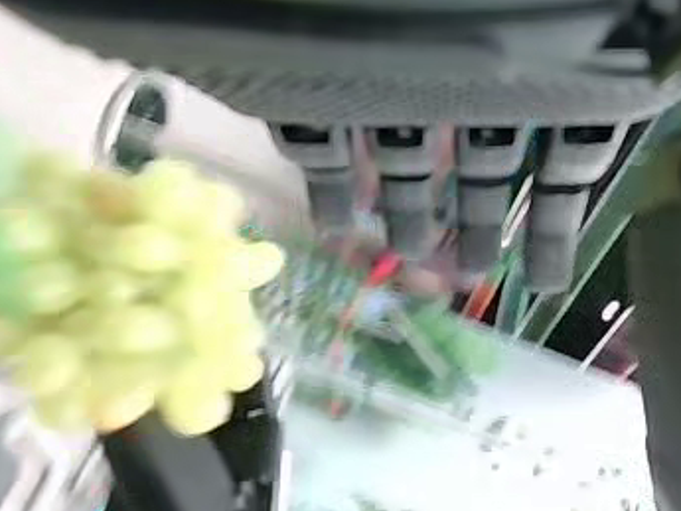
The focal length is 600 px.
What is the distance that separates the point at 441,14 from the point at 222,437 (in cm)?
30.2

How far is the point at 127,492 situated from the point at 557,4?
28.7 centimetres

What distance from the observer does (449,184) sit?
158mm

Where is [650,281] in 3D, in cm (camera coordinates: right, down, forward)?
(3.7, 0.3, 6.7)

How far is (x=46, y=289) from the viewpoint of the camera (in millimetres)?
198

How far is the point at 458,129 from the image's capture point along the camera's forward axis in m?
0.117

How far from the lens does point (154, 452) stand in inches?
10.61

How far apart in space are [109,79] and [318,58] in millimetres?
1516

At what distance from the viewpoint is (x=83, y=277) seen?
0.201m

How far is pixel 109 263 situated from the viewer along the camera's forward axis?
7.92 inches

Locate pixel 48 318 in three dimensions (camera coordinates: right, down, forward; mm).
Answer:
(-88, 20, 200)

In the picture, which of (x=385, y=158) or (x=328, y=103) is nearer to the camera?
(x=328, y=103)

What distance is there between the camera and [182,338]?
0.703 ft

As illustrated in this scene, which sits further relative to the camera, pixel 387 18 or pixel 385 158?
pixel 385 158

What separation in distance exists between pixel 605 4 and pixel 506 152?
0.073 meters

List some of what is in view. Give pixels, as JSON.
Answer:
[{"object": "grapes", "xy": [119, 310]}]

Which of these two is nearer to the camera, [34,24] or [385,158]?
[34,24]

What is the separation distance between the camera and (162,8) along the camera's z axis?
5.9cm
